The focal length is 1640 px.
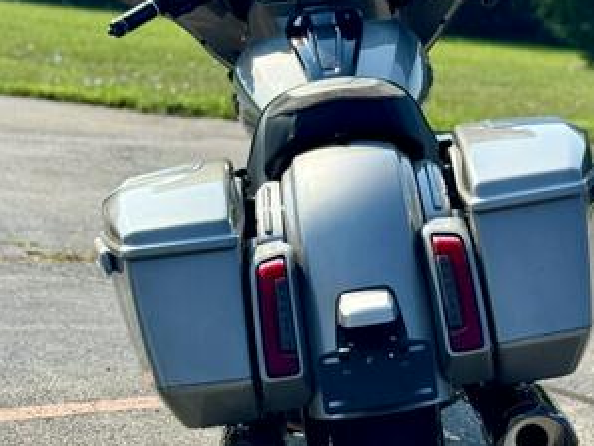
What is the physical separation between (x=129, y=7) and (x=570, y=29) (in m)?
47.4

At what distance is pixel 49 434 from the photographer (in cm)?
495

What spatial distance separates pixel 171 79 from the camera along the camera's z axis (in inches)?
809

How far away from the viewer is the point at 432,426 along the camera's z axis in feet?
11.2

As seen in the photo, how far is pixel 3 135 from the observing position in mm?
13176

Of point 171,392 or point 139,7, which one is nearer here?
point 171,392

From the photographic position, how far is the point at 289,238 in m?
3.51

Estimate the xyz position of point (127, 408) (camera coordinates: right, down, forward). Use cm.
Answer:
(-54, 60, 530)

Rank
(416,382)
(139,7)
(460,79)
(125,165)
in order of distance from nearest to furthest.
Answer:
(416,382) → (139,7) → (125,165) → (460,79)

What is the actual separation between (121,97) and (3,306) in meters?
10.4

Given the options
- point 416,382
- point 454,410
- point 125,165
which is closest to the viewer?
point 416,382

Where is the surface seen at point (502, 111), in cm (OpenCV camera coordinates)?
(246, -133, 1946)

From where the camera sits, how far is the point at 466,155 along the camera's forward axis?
3.69m

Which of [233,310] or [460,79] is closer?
[233,310]

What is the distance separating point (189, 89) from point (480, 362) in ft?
51.5

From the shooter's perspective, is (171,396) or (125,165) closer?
(171,396)

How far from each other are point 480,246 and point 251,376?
56 cm

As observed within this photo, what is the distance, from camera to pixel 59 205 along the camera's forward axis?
31.7ft

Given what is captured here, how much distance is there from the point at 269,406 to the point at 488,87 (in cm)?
2216

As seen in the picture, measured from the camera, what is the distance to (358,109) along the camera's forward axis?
3722 millimetres

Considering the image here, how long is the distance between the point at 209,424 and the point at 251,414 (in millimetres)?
109

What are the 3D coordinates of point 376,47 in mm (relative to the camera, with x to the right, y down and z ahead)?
(200, -444, 4124)

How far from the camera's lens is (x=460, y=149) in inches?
148
